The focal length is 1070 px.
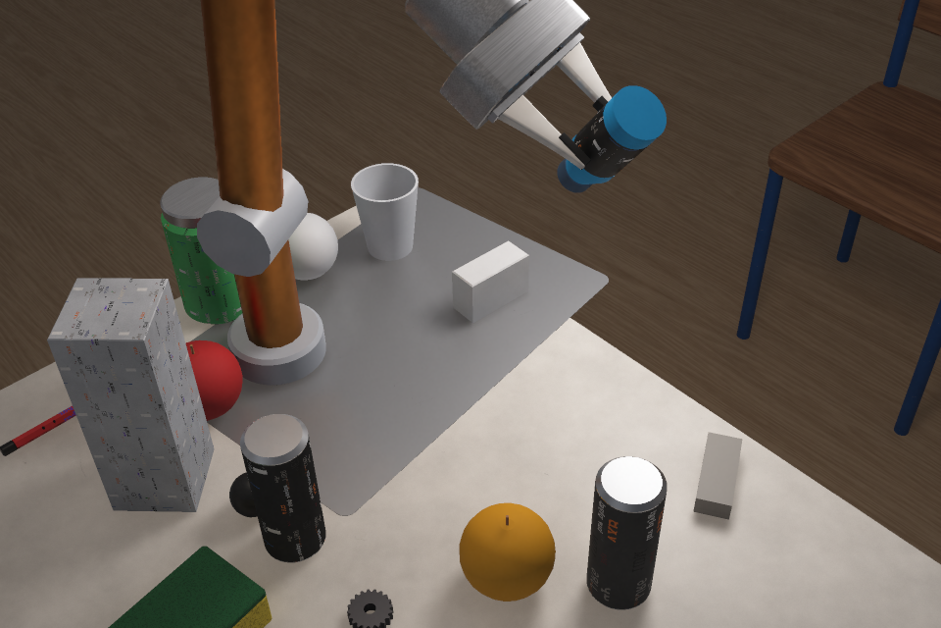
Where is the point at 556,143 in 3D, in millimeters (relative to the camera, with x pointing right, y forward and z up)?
(63, 787, 125)

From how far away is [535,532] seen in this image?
84.1cm

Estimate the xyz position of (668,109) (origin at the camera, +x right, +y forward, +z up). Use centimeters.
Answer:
(55.7, 301.2, 57.6)

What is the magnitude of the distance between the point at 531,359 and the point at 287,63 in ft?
7.87

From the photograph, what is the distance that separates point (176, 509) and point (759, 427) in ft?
4.72

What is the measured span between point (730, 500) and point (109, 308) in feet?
1.77

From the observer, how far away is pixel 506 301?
3.738 feet

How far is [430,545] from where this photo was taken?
914 millimetres

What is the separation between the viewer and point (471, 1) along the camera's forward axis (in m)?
0.77

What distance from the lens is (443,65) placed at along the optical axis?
322.5 cm

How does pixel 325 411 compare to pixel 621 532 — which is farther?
pixel 325 411

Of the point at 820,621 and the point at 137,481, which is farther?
the point at 137,481

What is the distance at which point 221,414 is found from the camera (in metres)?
1.01

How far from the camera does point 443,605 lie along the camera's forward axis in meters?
0.87

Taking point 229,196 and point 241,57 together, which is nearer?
point 241,57

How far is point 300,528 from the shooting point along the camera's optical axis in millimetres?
872

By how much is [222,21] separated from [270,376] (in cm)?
36.8

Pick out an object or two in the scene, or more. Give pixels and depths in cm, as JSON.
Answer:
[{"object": "can", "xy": [624, 531], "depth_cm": 79.0}, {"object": "jar", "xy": [189, 260], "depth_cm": 106.5}]
